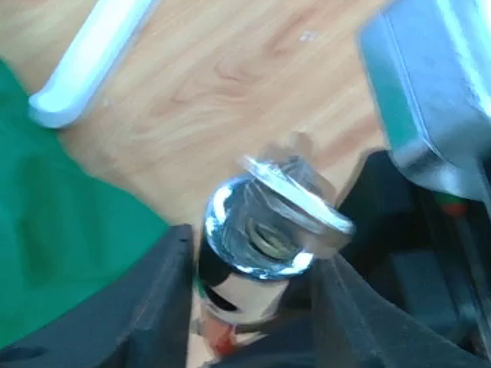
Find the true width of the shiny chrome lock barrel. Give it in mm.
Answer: 23 mm
